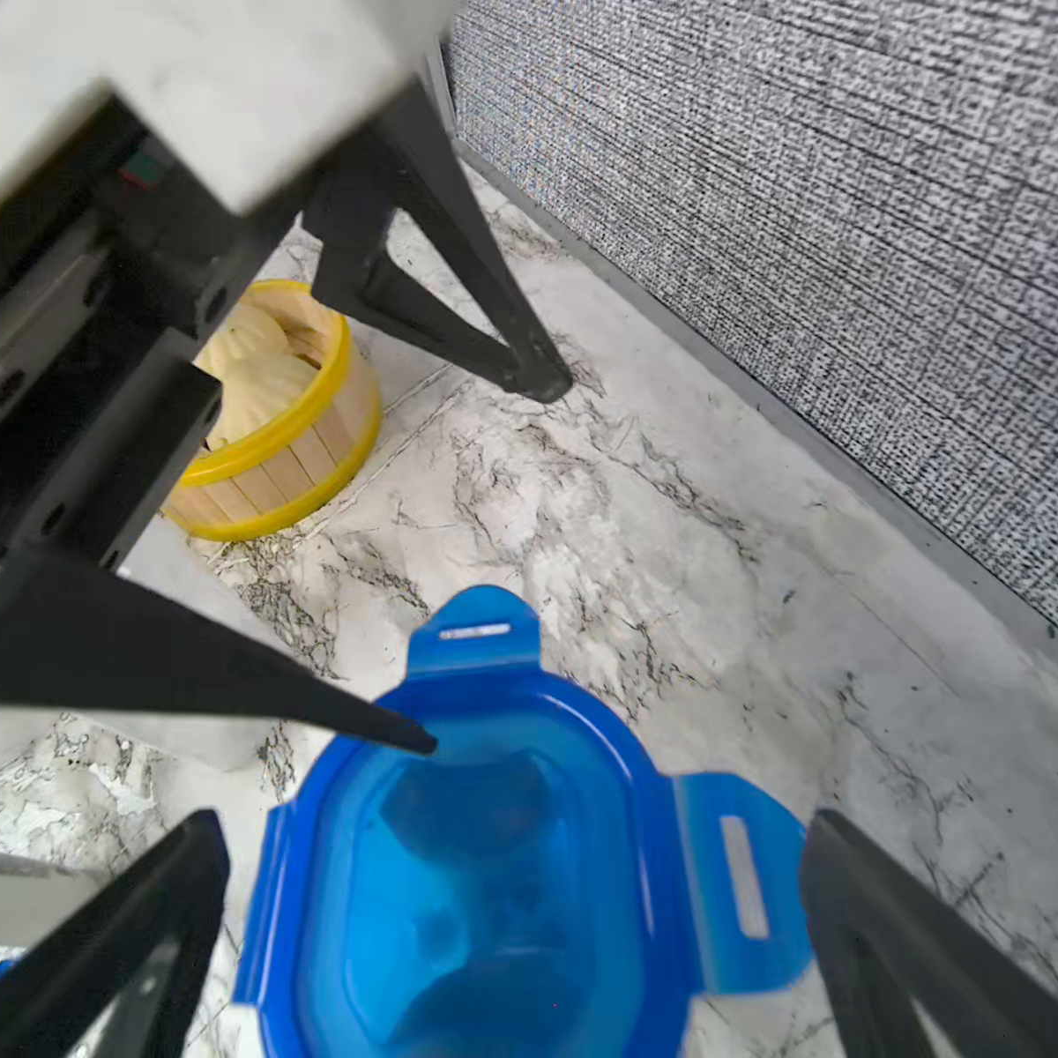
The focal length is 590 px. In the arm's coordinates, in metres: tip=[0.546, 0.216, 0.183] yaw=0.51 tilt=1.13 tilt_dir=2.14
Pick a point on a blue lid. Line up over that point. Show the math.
Blue lid: at (494, 905)
Where the gripper would land: (576, 942)
Gap right in the image: about -0.009 m
Gap up in the image: about -0.004 m
Image right, in the arm's axes = (cos(yaw), sin(yaw)) = (cos(0.51), sin(0.51)) = (0.873, 0.488)
Image up, in the arm's axes = (-sin(yaw), cos(yaw)) = (-0.488, 0.873)
Move = gap right * image right + gap up * image up = -0.009 * (0.873, 0.488) + (-0.004) * (-0.488, 0.873) = (-0.006, -0.008) m
Target = tip + move = (0.546, 0.216) + (-0.006, -0.008) = (0.540, 0.208) m
Distance to move = sqrt((-0.006)^2 + (-0.008)^2) = 0.010 m
Lined up before the move (within 0.02 m)? 0.010 < 0.02, so yes
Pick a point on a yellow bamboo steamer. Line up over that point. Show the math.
Yellow bamboo steamer: at (247, 490)
Where the gripper would land: (576, 942)
Gap right in the image: about -0.177 m
Gap up in the image: about 0.198 m
Image right, in the arm's axes = (cos(yaw), sin(yaw)) = (cos(0.51), sin(0.51)) = (0.873, 0.488)
Image up, in the arm's axes = (-sin(yaw), cos(yaw)) = (-0.488, 0.873)
Move = gap right * image right + gap up * image up = -0.177 * (0.873, 0.488) + 0.198 * (-0.488, 0.873) = (-0.251, 0.086) m
Target = tip + move = (0.546, 0.216) + (-0.251, 0.086) = (0.295, 0.302) m
Distance to move = sqrt((-0.251)^2 + 0.086^2) = 0.265 m
Lined up before the move (within 0.02 m)? 0.265 >= 0.02, so no
